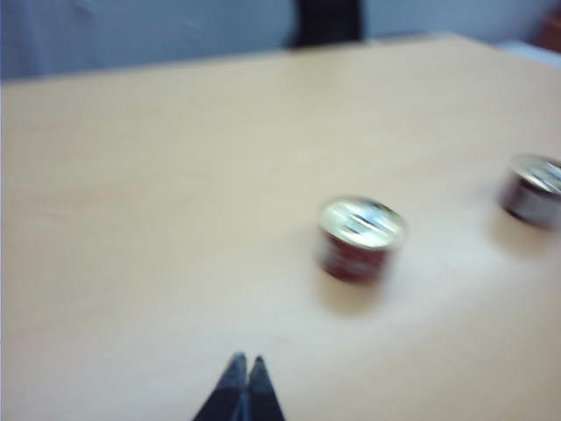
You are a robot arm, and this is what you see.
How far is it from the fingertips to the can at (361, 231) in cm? 18.5
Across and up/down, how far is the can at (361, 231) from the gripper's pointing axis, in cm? 5.7 to the right, then 6.3 down
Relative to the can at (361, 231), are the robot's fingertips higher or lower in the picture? lower
